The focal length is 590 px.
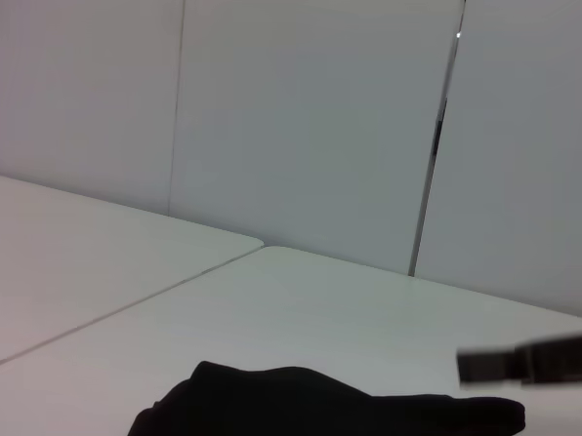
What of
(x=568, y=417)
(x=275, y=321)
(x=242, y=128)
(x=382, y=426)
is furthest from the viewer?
(x=242, y=128)

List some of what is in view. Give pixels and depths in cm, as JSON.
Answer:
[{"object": "shirt", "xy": [314, 415], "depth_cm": 38.7}]

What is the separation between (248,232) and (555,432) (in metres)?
0.528

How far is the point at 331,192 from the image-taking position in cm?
81.3

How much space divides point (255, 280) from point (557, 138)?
0.383 metres

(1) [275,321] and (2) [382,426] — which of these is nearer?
(2) [382,426]

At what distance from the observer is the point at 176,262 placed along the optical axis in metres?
0.707

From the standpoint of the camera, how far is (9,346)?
45.8cm

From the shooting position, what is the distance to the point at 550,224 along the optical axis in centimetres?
70.9

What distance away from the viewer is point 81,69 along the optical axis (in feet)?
3.128

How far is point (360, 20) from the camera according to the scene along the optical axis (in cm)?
76.2

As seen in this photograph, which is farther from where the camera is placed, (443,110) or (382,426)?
(443,110)

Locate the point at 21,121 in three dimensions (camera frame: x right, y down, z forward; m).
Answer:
(-0.455, -0.164, 1.016)

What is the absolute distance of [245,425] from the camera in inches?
14.64

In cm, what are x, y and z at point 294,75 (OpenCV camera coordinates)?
(0.5, -19.4, 81.0)

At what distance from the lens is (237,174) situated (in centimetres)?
87.1

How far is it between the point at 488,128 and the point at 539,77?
0.077 meters

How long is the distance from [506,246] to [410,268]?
12.1 cm
